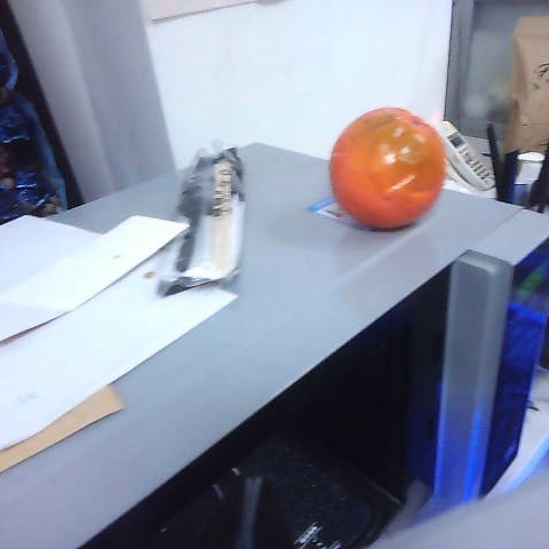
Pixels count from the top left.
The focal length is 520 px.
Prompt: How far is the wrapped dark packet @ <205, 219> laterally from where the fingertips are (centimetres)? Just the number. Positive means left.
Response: 6.3

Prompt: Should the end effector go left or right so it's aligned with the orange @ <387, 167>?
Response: right

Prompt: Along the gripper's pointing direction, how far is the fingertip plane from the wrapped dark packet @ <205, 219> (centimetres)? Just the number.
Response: 27.7

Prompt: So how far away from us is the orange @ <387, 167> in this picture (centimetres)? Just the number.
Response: 31.3

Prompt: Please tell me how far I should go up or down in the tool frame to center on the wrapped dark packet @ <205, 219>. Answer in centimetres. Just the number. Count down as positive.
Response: 6.4

